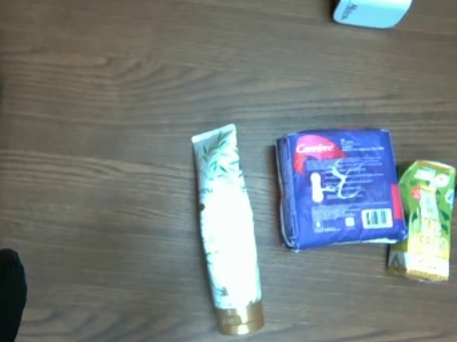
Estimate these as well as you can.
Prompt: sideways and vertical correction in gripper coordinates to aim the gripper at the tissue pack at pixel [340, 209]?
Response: It's 3.9 inches right and 8.3 inches down in the gripper's frame.

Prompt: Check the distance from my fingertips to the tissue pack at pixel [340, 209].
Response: Distance is 14.9 inches.

